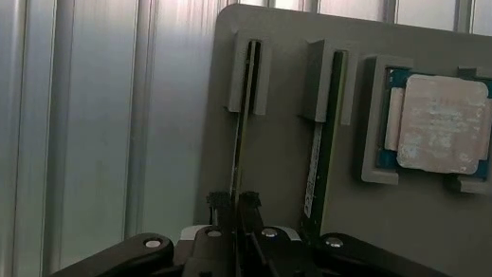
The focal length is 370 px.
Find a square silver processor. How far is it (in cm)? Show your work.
Pixel: (438, 133)
Edges: (388, 118), (489, 130)
Span in the image = sqrt((489 - 388)^2 + (130 - 118)^2) = 102 px
Physical span: about 4.8 cm
Distance = focal length * physical span / span in the image = 370 * 4.8 / 102 = 17.4 cm
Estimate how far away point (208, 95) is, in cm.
18.1
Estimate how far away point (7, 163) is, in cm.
18.2
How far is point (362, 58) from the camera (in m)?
0.178
